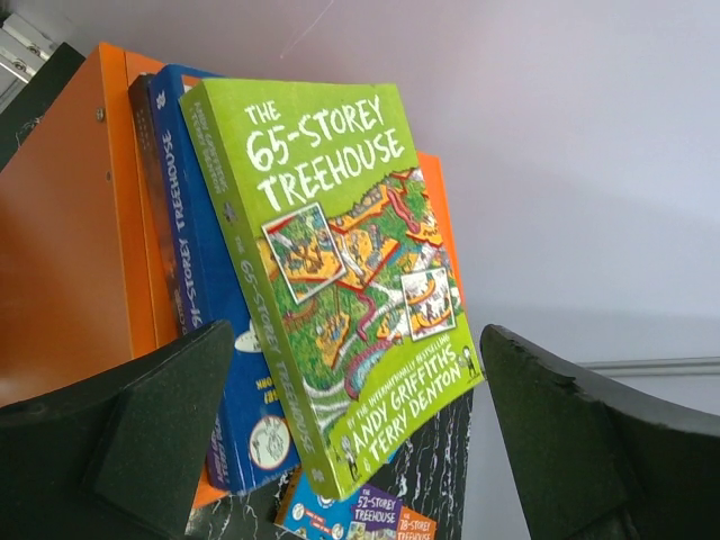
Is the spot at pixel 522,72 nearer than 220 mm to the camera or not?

Nope.

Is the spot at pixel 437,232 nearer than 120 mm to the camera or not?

Nope.

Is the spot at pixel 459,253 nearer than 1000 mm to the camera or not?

Yep.

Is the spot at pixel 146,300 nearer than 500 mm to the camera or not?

Yep.

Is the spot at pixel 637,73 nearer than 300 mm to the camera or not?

Nope.

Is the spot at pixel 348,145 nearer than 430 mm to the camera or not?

Yep.

